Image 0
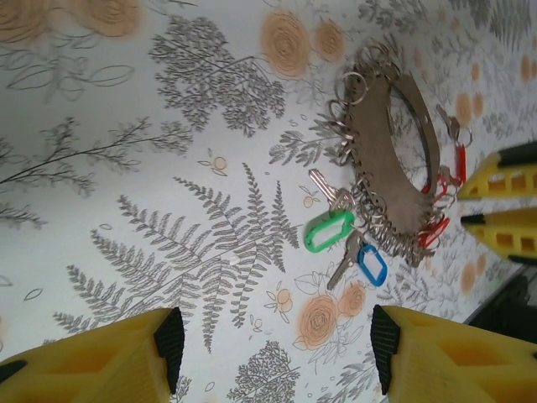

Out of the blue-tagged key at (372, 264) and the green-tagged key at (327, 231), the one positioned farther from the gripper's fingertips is the blue-tagged key.
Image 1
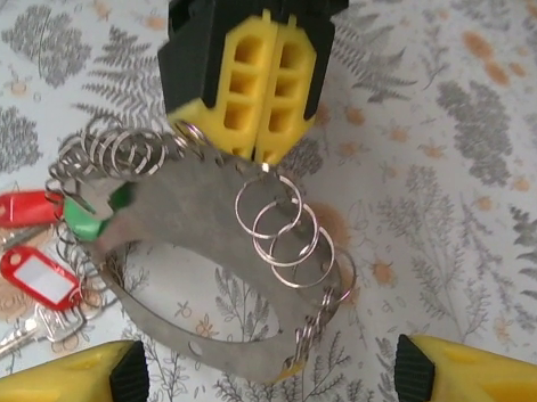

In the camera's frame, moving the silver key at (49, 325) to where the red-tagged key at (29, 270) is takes 1.5 centimetres left, 2.8 centimetres up and 0.8 centimetres forward.
